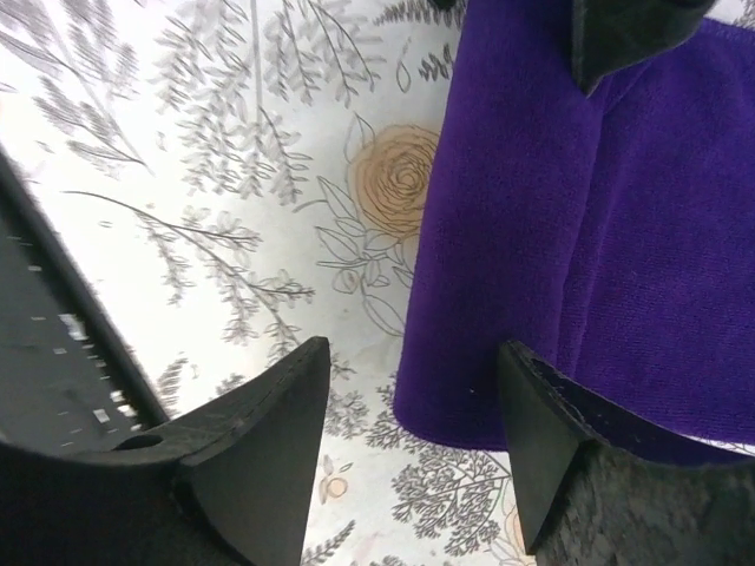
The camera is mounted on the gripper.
The approach depth from the fingertips to the purple towel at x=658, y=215 is about 0.059 m.
To reach the purple towel, the hand has to go right.
